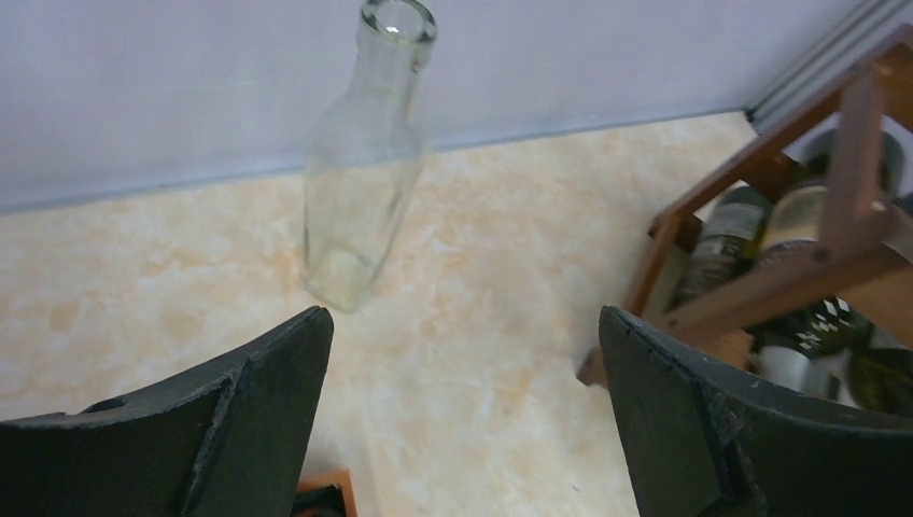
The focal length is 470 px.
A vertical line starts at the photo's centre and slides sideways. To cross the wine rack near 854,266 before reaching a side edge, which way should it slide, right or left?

Right

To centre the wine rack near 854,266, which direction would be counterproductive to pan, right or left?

Left

